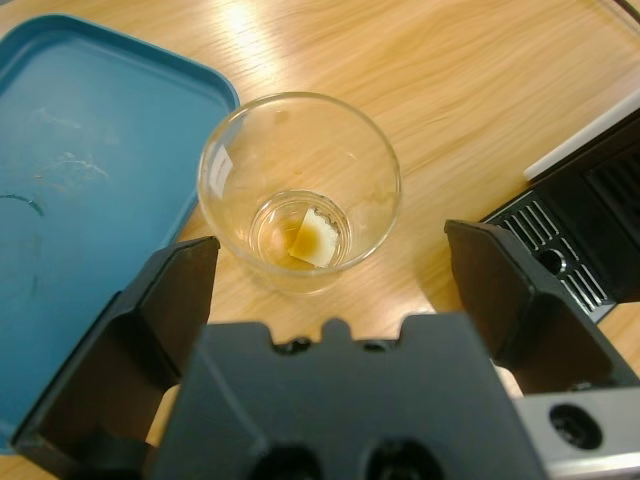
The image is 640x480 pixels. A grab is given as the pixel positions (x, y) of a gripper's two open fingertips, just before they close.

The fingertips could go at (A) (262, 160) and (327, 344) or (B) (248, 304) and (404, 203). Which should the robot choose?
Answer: B

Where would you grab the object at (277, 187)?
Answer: [[197, 211], [394, 242]]

